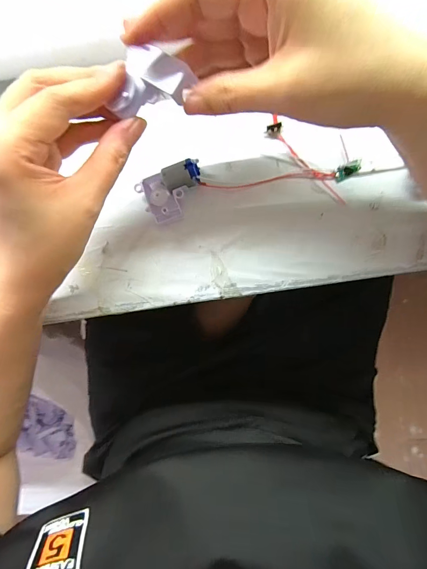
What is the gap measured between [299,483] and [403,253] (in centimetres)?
18.2

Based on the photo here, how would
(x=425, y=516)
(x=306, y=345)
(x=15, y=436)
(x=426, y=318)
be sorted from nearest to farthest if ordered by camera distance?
(x=425, y=516)
(x=15, y=436)
(x=306, y=345)
(x=426, y=318)

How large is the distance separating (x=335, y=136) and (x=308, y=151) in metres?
0.022

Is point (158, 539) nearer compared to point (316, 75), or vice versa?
point (316, 75)

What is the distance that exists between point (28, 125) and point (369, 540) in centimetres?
28.8

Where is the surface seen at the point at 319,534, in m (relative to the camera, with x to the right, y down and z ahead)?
(0.065, 0.155, 0.190)

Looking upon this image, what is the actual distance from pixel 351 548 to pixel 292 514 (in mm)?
38

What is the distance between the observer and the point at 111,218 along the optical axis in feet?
0.817

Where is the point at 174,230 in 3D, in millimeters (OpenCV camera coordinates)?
(-31, -43, 243)

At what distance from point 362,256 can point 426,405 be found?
93.8cm

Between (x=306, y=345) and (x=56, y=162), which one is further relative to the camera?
(x=306, y=345)

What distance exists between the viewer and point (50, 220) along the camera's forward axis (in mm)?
165

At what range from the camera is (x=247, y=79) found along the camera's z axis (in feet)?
0.486

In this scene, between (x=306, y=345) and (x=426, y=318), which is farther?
(x=426, y=318)

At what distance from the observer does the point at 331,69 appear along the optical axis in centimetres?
13.4

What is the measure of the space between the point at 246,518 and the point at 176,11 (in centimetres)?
29.9

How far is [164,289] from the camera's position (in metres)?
0.244

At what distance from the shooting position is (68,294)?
0.252 m

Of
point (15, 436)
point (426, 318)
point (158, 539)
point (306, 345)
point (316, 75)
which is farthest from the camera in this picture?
point (426, 318)

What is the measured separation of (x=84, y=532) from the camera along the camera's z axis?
0.194 m

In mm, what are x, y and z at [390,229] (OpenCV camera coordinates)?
(130, -40, 225)

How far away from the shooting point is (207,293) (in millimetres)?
241

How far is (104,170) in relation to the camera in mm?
173
